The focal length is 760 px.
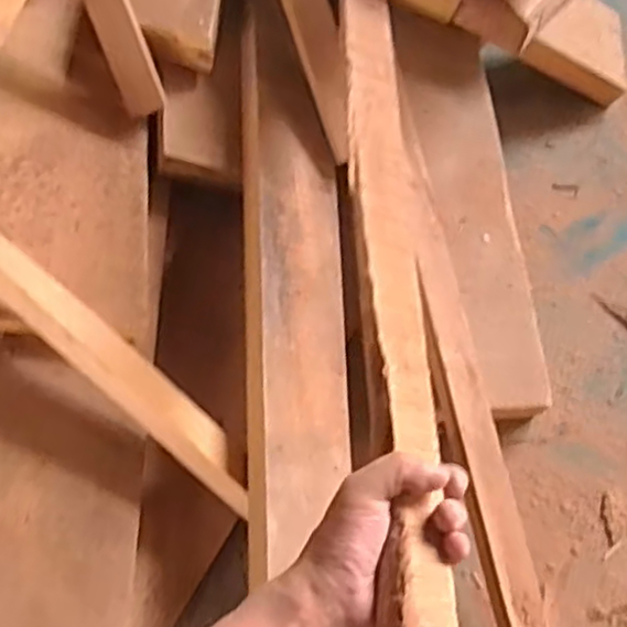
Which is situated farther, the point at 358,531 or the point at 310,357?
the point at 310,357

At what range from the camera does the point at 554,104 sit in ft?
3.66

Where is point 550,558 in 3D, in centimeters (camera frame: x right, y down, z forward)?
(25.8, 26.7, 80.1)

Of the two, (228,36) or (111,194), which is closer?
(111,194)

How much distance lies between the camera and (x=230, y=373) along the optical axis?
0.90 m

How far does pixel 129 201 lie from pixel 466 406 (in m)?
0.43

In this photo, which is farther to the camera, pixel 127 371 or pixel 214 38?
pixel 214 38

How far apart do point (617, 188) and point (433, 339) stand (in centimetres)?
43.5

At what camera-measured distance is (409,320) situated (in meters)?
0.57

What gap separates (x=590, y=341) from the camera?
928 millimetres

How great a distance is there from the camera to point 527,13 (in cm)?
95.9

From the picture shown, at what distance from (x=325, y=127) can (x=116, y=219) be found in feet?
0.85

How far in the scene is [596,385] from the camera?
0.90 m

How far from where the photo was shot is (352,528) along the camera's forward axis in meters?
0.45

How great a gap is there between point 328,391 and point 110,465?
0.23 meters

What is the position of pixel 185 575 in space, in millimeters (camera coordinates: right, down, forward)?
(-131, 272, 802)

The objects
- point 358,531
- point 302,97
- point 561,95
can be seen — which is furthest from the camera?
point 561,95

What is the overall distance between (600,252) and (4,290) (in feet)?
2.34

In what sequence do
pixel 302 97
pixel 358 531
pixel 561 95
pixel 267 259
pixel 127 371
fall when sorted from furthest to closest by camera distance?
pixel 561 95 → pixel 302 97 → pixel 267 259 → pixel 127 371 → pixel 358 531

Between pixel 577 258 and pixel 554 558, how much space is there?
1.313 ft

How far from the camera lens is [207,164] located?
89.0 centimetres

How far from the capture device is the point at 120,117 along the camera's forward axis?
0.90 meters

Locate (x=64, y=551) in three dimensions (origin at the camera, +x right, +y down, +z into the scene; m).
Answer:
(-0.236, 0.228, 0.753)
